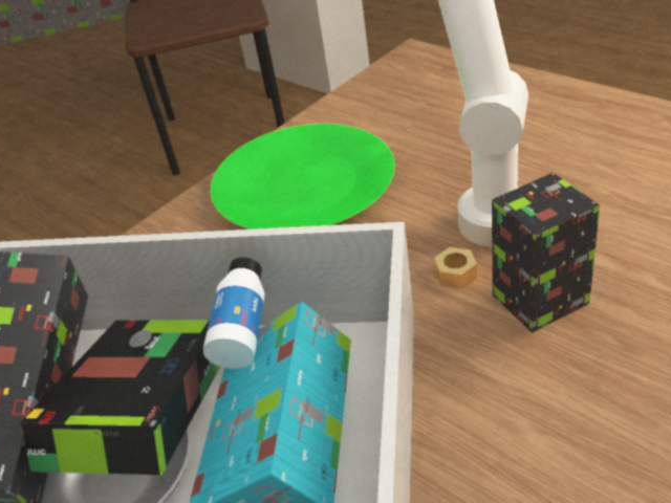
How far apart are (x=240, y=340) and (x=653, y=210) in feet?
1.59

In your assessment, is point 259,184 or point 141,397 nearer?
point 141,397

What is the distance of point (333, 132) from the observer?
1.01 m

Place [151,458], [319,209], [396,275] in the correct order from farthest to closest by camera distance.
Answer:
[319,209], [396,275], [151,458]

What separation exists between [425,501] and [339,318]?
8.37 inches

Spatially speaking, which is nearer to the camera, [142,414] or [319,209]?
[142,414]

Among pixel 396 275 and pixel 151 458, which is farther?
pixel 396 275

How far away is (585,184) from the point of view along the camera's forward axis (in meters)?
0.88

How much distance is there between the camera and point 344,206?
893 mm

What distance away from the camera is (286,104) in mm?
2836

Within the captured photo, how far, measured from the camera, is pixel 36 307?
0.62 meters

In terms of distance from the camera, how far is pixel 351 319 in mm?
756

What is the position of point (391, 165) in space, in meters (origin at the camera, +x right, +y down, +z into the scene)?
(0.068, -0.105, 0.932)

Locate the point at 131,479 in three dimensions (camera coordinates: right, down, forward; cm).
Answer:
(-17.3, 19.4, 64.9)

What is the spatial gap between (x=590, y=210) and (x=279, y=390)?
308 mm

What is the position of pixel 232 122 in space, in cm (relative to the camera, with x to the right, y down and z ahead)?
(-37.7, -47.3, 279.1)

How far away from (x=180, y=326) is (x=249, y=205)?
25.2 cm

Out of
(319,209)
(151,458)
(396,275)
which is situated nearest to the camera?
(151,458)

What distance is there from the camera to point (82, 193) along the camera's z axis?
256.7 cm

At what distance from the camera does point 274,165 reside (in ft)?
3.26

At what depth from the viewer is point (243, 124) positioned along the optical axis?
276.8cm

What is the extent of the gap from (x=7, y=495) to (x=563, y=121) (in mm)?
766

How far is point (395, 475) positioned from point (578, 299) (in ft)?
1.02
